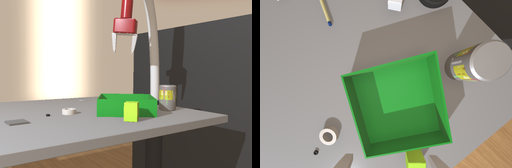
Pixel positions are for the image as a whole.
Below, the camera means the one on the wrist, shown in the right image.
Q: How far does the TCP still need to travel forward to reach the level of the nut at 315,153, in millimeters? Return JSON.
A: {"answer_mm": 255}
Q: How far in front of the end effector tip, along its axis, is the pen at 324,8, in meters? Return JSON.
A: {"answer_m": 0.244}
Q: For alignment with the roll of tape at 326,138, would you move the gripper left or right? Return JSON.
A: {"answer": "left"}
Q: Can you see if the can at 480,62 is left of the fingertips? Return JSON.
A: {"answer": false}
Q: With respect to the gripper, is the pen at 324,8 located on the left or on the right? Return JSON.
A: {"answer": "left"}
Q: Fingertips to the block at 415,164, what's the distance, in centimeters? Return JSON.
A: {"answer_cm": 24.2}
